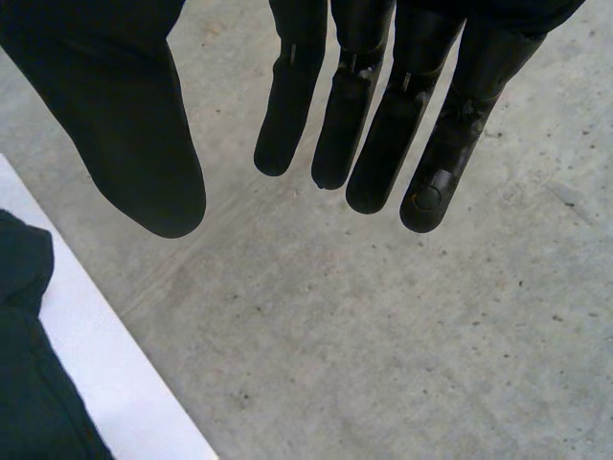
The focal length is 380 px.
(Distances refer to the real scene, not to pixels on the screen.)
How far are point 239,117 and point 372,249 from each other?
0.932 ft

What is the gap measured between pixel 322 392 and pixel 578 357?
31.8cm

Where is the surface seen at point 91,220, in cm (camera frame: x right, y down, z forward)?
(-33.4, -0.9, 59.3)

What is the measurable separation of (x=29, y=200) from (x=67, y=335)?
26.7cm

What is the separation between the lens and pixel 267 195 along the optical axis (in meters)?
0.553

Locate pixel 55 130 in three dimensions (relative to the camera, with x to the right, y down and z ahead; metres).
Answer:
(-0.420, -0.163, 0.633)

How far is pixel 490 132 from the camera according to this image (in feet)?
1.690

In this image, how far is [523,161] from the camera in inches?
19.76

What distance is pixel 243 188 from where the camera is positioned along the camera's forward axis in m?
0.561

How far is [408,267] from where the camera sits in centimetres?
50.4

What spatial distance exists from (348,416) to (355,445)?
1.40 inches

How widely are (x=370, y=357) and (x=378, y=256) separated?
0.134 metres

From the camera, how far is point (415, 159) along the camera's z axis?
52.6 centimetres

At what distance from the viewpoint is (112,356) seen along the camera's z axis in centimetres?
48.6

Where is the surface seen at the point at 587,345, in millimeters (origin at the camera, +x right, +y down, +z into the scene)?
(346, 144, 454)

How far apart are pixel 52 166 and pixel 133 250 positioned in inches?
8.49

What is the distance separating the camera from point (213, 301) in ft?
1.770

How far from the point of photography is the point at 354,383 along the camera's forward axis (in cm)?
49.1
